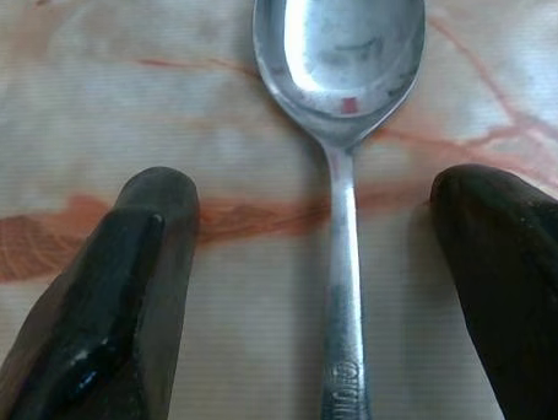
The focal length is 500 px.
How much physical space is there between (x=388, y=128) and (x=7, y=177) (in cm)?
9.1

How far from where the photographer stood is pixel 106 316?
5.7 centimetres

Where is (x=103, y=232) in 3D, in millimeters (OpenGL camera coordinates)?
(-25, -3, -69)

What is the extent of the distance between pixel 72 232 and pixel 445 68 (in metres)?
0.096

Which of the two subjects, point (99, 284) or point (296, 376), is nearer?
point (99, 284)

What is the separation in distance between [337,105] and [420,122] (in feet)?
0.064

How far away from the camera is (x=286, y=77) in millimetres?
117

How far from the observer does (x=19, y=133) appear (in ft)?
0.391

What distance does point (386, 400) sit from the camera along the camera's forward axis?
0.094 meters

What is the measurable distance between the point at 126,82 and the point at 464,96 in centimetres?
8.3

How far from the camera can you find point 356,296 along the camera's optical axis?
0.317 ft

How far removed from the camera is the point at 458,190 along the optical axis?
94mm

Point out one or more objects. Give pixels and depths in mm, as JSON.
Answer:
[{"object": "spoon", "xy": [340, 76], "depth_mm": 117}]

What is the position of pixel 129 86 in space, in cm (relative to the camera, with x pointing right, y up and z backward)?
(-3.9, 3.2, -12.3)

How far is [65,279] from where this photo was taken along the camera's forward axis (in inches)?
2.50

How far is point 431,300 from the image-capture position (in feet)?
0.331

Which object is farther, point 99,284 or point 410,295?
point 410,295
